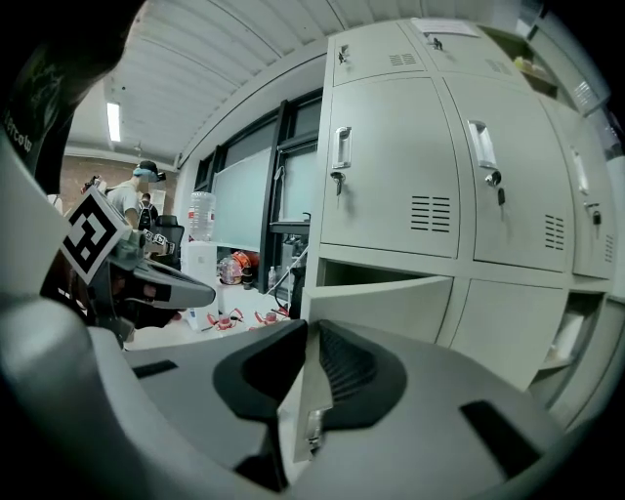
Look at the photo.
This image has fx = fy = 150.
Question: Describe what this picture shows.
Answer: A fisheye view shows a gripper holding the edge of an open locker door, with more closed locker doors with keys in them and people in the background on the left.

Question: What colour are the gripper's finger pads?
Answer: Black

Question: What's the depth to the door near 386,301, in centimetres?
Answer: 13 cm

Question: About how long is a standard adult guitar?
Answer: A standard adult guitar is about one metre long.

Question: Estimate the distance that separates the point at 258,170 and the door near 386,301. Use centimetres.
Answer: 192 cm

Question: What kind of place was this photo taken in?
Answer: An indoor room with a white ridged ceiling

